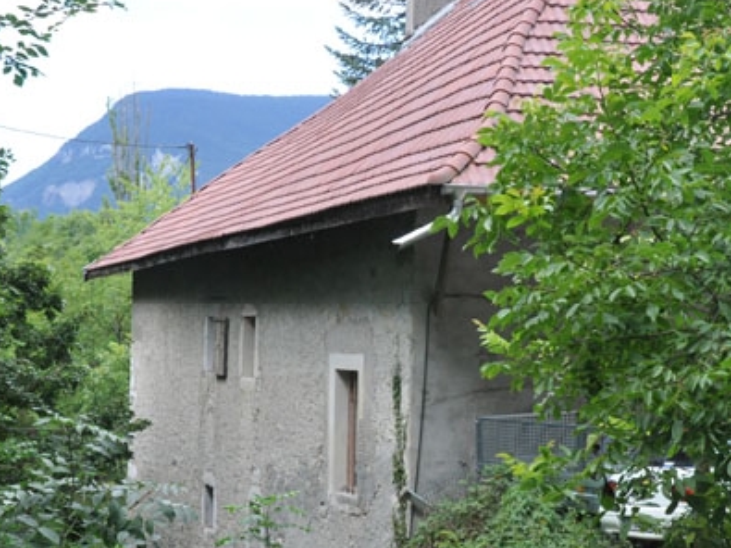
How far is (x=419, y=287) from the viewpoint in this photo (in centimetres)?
917

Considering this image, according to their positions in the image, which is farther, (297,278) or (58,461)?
(297,278)

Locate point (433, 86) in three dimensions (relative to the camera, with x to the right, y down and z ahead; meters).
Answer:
(0.62, -1.69, 11.12)

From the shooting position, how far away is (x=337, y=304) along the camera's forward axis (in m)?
10.9

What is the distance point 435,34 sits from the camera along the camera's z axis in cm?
1433

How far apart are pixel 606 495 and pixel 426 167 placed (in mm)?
3858

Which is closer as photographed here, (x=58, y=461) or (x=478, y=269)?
(x=58, y=461)

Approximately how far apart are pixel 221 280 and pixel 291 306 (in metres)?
2.74

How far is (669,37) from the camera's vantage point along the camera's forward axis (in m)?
5.42

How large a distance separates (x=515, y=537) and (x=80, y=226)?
68635 millimetres

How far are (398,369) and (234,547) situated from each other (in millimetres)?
4150

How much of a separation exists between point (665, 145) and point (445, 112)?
5.01m

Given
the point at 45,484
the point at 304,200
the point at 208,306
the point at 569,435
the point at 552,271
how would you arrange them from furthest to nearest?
the point at 208,306 > the point at 304,200 > the point at 569,435 > the point at 552,271 > the point at 45,484

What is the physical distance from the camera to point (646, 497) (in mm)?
5065

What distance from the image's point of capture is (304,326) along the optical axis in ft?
38.5

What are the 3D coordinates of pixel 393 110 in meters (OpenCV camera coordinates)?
(0.27, -1.57, 11.86)

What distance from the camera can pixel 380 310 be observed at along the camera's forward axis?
989 cm

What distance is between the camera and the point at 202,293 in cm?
1541

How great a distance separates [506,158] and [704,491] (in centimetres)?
159

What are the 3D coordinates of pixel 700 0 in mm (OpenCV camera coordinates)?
(1454, -1185, 5308)

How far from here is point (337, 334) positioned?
10849 mm

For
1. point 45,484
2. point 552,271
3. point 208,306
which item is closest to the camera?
point 45,484
